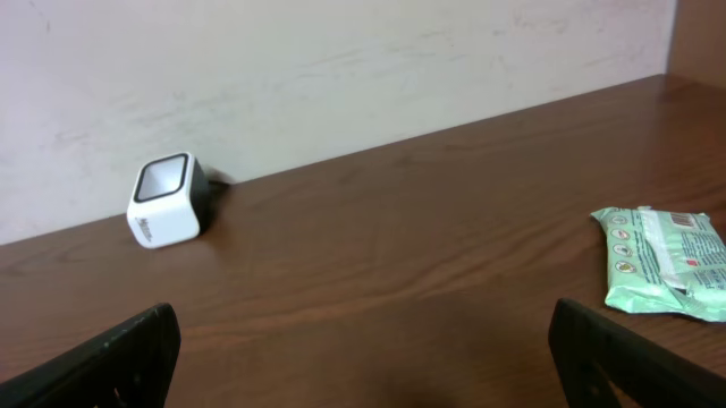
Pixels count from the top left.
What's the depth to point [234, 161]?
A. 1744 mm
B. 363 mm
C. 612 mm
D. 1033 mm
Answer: C.
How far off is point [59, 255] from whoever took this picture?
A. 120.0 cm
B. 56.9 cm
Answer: B.
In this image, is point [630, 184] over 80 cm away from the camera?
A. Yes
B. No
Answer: B.
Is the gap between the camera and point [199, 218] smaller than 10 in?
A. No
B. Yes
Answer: A.
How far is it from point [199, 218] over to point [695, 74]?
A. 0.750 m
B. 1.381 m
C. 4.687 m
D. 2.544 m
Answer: A.
